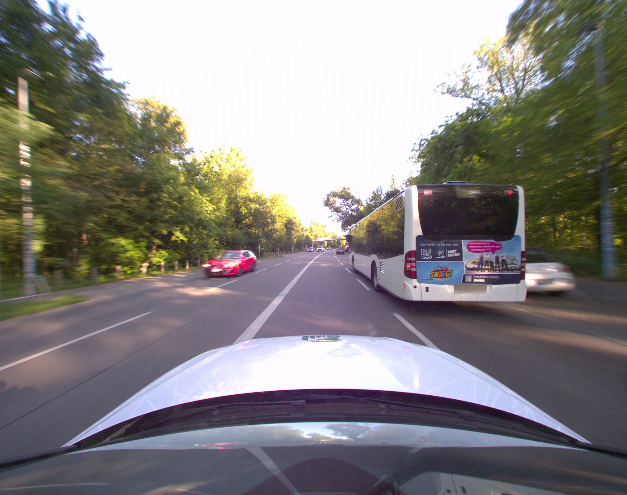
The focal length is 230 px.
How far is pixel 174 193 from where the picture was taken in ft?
55.5

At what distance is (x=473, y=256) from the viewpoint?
14.0 feet

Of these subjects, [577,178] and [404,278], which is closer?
[404,278]

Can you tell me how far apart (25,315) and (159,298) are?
279cm

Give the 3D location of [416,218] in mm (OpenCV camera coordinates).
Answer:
(1848, -510, 4392)

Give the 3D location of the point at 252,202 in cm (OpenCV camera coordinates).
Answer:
(-987, -650, 3552)

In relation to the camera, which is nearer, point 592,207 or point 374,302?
point 374,302

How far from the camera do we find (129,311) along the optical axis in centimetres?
605

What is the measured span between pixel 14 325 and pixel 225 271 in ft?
27.4

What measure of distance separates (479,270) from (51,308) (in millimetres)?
10539

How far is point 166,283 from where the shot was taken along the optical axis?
10951 millimetres

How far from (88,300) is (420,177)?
33.5ft

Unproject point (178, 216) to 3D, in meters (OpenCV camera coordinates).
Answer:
(-10.07, -2.12, 16.94)

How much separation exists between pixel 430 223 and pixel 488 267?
132 centimetres

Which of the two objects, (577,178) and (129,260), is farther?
(129,260)

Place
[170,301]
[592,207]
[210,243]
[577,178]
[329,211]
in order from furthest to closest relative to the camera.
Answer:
[329,211] → [210,243] → [592,207] → [577,178] → [170,301]

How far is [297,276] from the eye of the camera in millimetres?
12405

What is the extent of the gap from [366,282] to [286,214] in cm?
6161

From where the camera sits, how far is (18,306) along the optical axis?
6270 mm

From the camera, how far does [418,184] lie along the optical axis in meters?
4.41

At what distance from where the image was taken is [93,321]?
17.2ft

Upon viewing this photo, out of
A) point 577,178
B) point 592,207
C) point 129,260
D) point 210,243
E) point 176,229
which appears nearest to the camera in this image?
point 577,178

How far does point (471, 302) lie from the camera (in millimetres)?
4244
